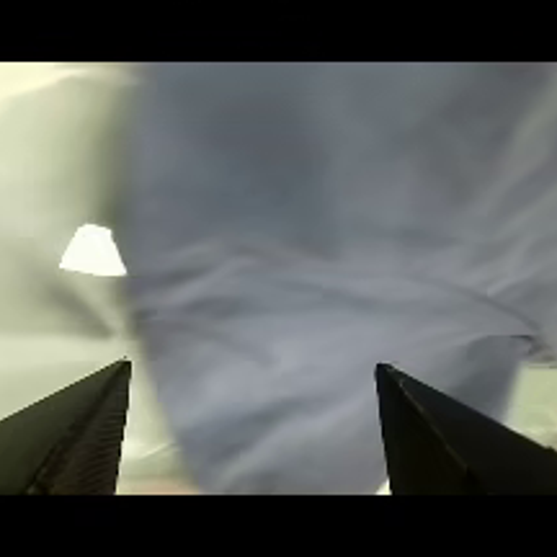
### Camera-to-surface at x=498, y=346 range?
0.310 m

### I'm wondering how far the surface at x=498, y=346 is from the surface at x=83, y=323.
0.216 m

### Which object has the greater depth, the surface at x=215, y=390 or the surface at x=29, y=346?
The surface at x=215, y=390

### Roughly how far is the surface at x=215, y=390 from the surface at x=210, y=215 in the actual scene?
0.078 m

